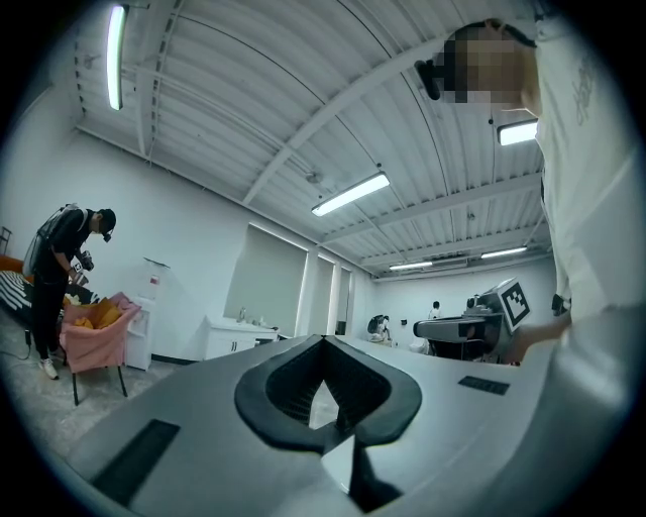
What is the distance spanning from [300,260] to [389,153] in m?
2.69

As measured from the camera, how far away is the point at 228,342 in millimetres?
1647

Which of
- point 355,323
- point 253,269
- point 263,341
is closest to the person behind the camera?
point 263,341

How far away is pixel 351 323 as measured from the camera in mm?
4276

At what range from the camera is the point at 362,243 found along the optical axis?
12.192ft

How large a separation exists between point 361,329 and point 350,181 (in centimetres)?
427.9

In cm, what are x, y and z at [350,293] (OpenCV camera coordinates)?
(83.0, 109.1, 463.4)

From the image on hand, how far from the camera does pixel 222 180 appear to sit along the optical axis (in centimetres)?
211.1

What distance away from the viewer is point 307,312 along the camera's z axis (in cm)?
328.0

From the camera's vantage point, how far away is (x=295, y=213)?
289.7cm

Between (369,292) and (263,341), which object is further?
(369,292)

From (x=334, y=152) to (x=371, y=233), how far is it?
1998 millimetres

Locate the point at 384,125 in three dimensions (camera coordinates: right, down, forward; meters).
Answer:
(0.600, -1.333, 1.177)

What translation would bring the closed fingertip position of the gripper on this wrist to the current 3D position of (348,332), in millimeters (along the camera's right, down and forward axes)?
(725, 2168, 4131)

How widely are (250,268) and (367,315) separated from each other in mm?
3988

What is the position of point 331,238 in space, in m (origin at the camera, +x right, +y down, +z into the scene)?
(0.168, -0.445, 3.402)

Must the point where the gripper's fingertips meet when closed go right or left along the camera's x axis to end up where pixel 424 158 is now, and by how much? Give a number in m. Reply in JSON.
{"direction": "right", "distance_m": 1.163}

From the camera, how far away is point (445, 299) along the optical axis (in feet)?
12.36

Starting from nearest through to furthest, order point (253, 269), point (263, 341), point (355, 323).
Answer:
1. point (263, 341)
2. point (253, 269)
3. point (355, 323)

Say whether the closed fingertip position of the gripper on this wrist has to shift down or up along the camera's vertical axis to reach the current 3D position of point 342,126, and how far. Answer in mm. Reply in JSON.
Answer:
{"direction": "up", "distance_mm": 1412}

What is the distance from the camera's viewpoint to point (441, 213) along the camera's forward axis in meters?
2.18

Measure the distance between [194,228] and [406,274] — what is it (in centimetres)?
559.1

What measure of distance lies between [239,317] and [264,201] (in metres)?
2.07

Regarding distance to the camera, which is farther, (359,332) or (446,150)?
(359,332)

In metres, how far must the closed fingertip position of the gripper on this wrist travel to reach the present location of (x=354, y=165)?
2.05

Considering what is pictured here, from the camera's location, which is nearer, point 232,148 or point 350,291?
point 232,148

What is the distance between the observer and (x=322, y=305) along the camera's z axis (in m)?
3.80
